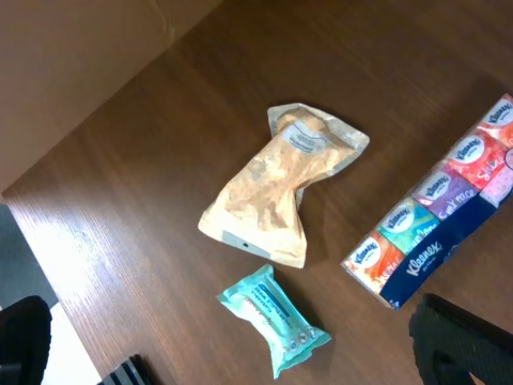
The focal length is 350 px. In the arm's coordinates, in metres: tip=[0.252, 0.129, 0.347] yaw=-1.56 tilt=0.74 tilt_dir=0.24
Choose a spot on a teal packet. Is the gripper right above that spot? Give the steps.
Teal packet: pixel (257, 299)
Going straight down, the gripper lands at: (300, 293)
Offset right in the picture ≈ -0.049 m
Offset up in the picture ≈ -0.006 m
Picture right, in the arm's axes = (cos(yaw), sin(yaw)) = (cos(-1.56), sin(-1.56)) = (0.011, -1.000)
Picture up, in the arm's axes = (-sin(yaw), cos(yaw)) = (1.000, 0.011)
Move = offset right * picture right + offset up * picture up = -0.049 * (0.011, -1.000) + (-0.006) * (1.000, 0.011) = (-0.007, 0.049) m
Goal = tip + move = (0.252, 0.129) + (-0.007, 0.049) = (0.245, 0.178) m
Distance to move = sqrt((-0.007)^2 + 0.049^2) = 0.049 m
Lined up (within 0.02 m)? 0.049 >= 0.02, so no
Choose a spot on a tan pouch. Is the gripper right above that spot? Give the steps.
Tan pouch: pixel (249, 219)
Going straight down, the gripper lands at: (300, 293)
Offset right in the picture ≈ -0.061 m
Offset up in the picture ≈ 0.092 m
Picture right, in the arm's axes = (cos(yaw), sin(yaw)) = (cos(-1.56), sin(-1.56)) = (0.011, -1.000)
Picture up, in the arm's axes = (-sin(yaw), cos(yaw)) = (1.000, 0.011)
Move = offset right * picture right + offset up * picture up = -0.061 * (0.011, -1.000) + 0.092 * (1.000, 0.011) = (0.091, 0.062) m
Goal = tip + move = (0.252, 0.129) + (0.091, 0.062) = (0.343, 0.191) m
Distance to move = sqrt(0.091^2 + 0.062^2) = 0.110 m
Lined up (within 0.02 m)? 0.110 >= 0.02, so no
